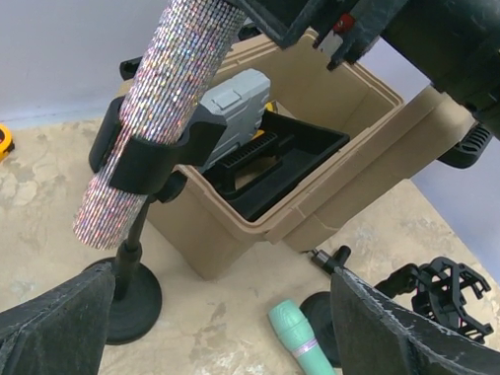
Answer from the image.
Is it untrue that the teal microphone near [289, 322] is not left of the glittery microphone near [199, 25]?
no
In the camera's view, would moving the gripper a little to the left bring it sideways nearer to the teal microphone near [289, 322]?
no
If you read the image row by row starting at the top edge, which of the teal microphone near [289, 322] or the glittery microphone near [199, 25] comes up first?
the glittery microphone
If a robot cleared objects in order of distance from the camera, farthest first, would the glittery microphone near [199, 25] be cleared before the teal microphone near [289, 322]?
no
